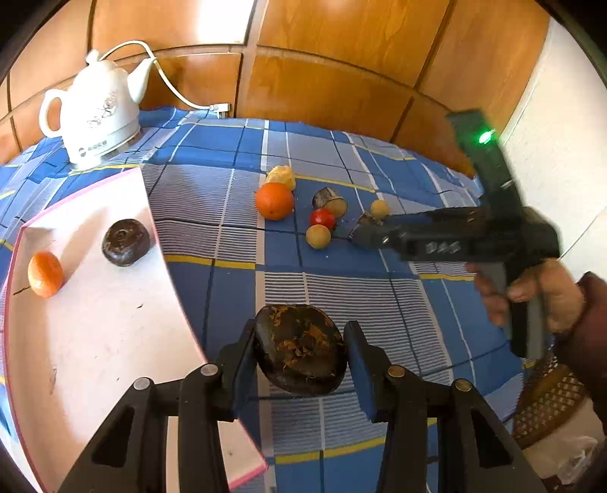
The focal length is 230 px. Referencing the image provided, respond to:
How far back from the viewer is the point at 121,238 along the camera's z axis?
0.151 meters

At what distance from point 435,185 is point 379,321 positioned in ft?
1.186

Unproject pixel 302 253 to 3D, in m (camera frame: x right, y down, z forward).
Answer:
(0.001, -0.010, 0.224)

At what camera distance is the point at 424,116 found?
0.447m

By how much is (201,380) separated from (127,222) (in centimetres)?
16.8

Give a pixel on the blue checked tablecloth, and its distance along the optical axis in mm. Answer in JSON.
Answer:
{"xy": [212, 178], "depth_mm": 261}

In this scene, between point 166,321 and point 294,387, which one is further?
point 166,321

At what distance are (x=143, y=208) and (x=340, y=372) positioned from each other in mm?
236

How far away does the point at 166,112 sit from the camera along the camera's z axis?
14.30 inches

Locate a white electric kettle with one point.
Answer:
(95, 113)

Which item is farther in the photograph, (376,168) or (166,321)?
(376,168)

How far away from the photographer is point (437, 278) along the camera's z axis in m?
0.252

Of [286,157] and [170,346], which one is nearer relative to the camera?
[170,346]

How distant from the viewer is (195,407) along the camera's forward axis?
5.5 cm

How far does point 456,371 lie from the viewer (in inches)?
6.97

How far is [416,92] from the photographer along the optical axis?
15.52 inches

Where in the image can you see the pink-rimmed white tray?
(95, 333)

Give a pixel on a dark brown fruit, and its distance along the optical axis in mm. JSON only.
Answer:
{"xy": [299, 349], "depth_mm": 94}

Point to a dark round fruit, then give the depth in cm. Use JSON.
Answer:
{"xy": [125, 241], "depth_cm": 15.1}

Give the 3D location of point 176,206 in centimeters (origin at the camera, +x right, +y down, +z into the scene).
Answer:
(-13.3, -6.2, 21.8)

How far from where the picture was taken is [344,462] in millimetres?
120

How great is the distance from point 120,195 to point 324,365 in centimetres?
27.3
